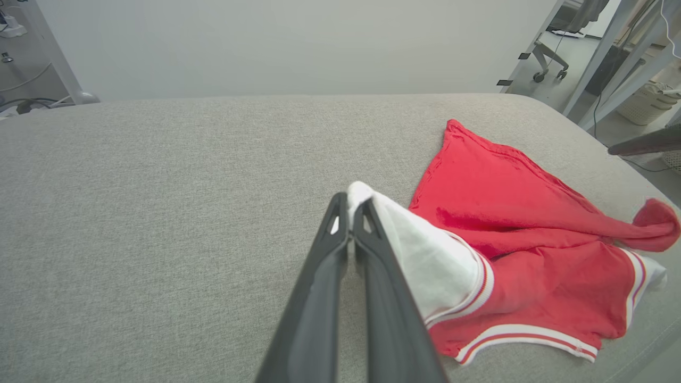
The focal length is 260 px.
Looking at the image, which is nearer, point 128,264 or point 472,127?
point 128,264

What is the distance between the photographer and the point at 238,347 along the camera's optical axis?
189 millimetres

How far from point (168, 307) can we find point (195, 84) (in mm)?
554

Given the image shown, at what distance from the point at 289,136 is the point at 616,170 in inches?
23.62

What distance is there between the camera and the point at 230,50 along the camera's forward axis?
0.563 metres

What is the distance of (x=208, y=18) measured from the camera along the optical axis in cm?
50.7

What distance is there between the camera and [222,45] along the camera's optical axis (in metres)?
0.551

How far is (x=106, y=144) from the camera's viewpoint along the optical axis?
0.293 metres

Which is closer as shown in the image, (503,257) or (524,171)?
(503,257)

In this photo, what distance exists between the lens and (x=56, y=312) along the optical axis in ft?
0.587

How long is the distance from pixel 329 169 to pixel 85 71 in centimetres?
59.4

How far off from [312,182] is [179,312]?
17.0cm

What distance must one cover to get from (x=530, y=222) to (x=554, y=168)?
0.202m

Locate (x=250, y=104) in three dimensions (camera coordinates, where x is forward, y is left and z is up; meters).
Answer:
(0.401, 0.138, 0.122)

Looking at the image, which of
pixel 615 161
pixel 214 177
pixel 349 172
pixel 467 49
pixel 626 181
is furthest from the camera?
pixel 467 49

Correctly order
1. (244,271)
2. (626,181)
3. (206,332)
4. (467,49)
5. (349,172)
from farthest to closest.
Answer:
(467,49), (626,181), (349,172), (244,271), (206,332)

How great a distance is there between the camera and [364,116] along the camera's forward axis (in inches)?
16.38

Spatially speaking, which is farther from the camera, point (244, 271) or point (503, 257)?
point (503, 257)

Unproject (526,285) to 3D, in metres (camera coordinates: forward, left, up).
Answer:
(0.229, -0.170, -0.093)

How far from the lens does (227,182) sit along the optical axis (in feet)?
0.914

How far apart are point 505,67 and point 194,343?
1.026 m

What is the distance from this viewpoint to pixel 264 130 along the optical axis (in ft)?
1.141

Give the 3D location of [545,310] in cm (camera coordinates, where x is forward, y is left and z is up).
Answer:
(24.8, -20.4, -12.7)
